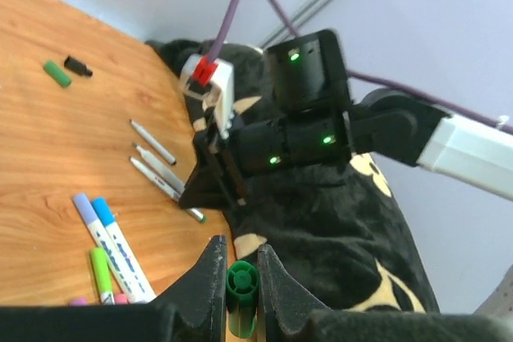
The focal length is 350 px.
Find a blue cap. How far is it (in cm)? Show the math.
Pixel: (99, 203)
Edge pixels: (95, 198), (109, 223)
Size in the image = √((109 - 95)² + (223 - 198)²) = 29 px
Actual size ≈ 2.9 cm
Depth = focal length × actual size / size in the image = 350 × 2.9 / 29 = 35.0 cm
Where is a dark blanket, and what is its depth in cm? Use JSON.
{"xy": [340, 237], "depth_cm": 46.5}
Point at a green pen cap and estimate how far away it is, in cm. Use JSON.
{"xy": [243, 277], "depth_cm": 11.9}
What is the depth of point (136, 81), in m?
0.552
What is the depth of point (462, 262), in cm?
72.6
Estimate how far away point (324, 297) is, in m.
0.418
